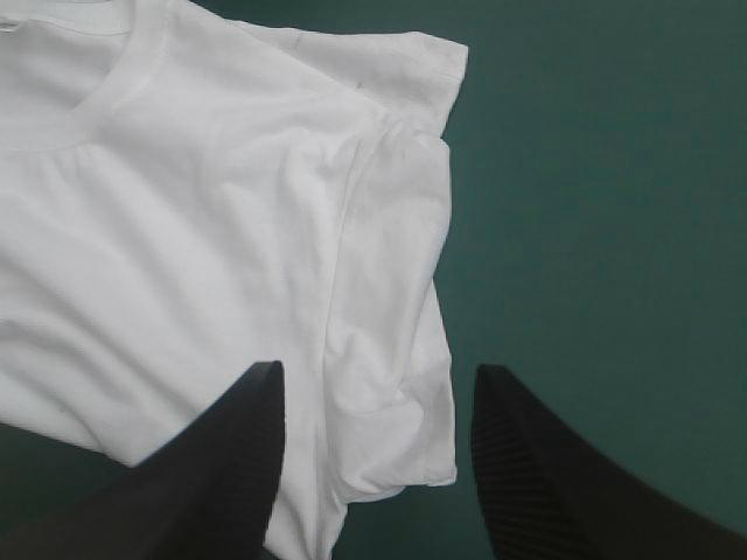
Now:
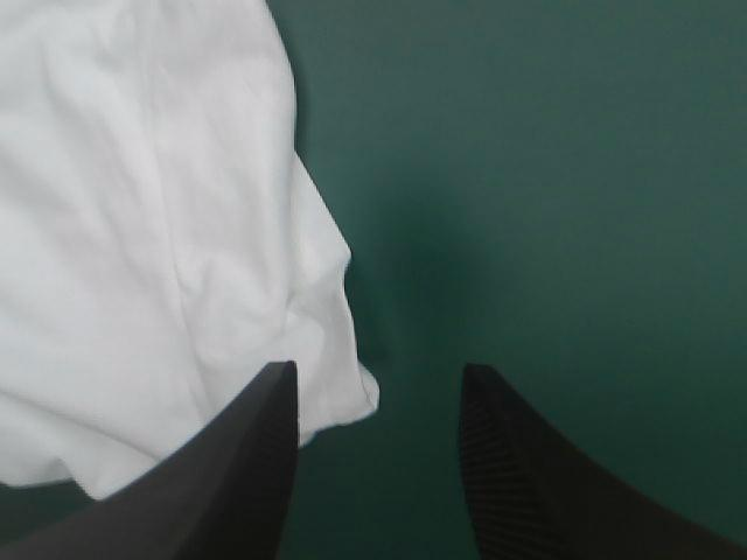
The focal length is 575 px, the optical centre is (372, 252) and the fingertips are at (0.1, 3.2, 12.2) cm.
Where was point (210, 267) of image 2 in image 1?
[353, 339]
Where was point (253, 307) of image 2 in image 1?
[377, 378]
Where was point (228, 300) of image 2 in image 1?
[361, 367]
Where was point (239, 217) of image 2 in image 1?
[384, 308]
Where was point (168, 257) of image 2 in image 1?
[324, 322]
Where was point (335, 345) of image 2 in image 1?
[434, 423]
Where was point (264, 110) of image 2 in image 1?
[427, 237]
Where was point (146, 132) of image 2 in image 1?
[337, 228]
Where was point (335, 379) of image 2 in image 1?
[431, 448]
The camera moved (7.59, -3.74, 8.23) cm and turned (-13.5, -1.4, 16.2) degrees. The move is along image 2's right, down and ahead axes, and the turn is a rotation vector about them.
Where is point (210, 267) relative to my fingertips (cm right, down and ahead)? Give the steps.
Same point in image 1: (353, 339)
Lens distortion: small
With the camera's turn undone = (353, 339) rotated by (13.5, 1.4, -16.2) degrees = (373, 204)
Shift in x = 373 - 210 = 163 px
Pixels from centre = 373 - 372 = 1 px
Depth = (focal length × move right - pixels from centre × move ahead) / shift = (575 × 7.59 - 1 × 8.23) / 163 = (4364.25 - 8.23) / 163 = 4356.02 / 163 = 26.7 cm
Right of the camera = (x - centre x) × depth / focal length = (210 - 372) × 26.7 / 575 = -7.5 cm
Down from the camera = (y - centre y) × depth / focal length = (267 - 252) × 26.7 / 575 = 0.7 cm
From the fingertips = (right, down, depth) - fingertips = (-7.5, 0.7, 26.7) - (0.1, 3.2, 12.2) = (-7.6, -2.5, 14.5) cm
Between the fingers? no
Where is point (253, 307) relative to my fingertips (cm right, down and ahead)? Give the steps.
Same point in image 1: (377, 378)
Lens distortion: small
With the camera's turn undone = (377, 378) rotated by (13.5, 1.4, -16.2) degrees = (406, 234)
Shift in x = 406 - 253 = 153 px
Pixels from centre = 406 - 372 = 34 px
Depth = (focal length × move right - pixels from centre × move ahead) / shift = (575 × 7.59 - 34 × 8.23) / 153 = (4364.25 - 279.82) / 153 = 4084.43 / 153 = 26.7 cm
Right of the camera = (x - centre x) × depth / focal length = (253 - 372) × 26.7 / 575 = -5.5 cm
Down from the camera = (y - centre y) × depth / focal length = (307 - 252) × 26.7 / 575 = 2.6 cm
From the fingertips = (right, down, depth) - fingertips = (-5.5, 2.6, 26.7) - (0.1, 3.2, 12.2) = (-5.6, -0.6, 14.5) cm
Between the fingers? no
